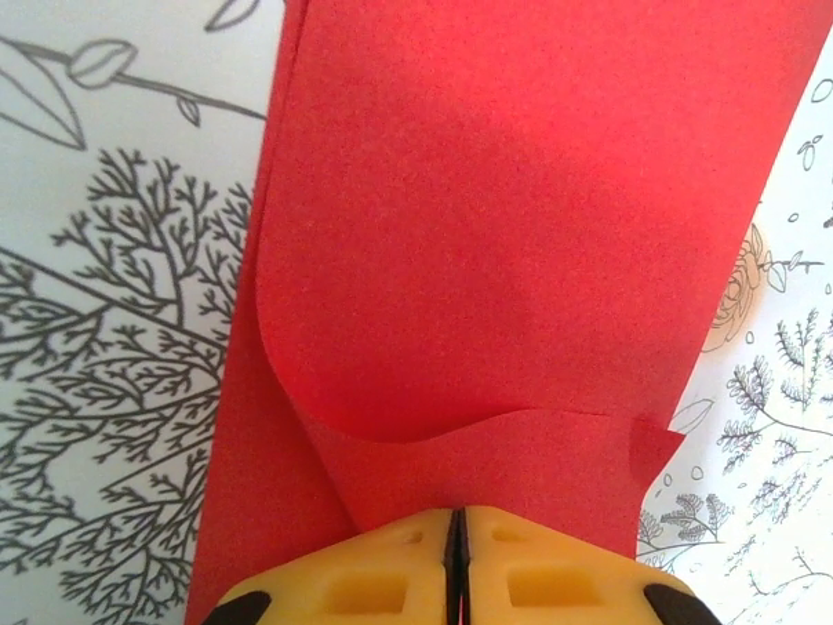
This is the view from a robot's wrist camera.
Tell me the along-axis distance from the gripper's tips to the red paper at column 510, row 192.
1.1 cm from the fingertips.

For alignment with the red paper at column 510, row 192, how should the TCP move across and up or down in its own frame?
Translate 0.8 cm right and 5.6 cm up.

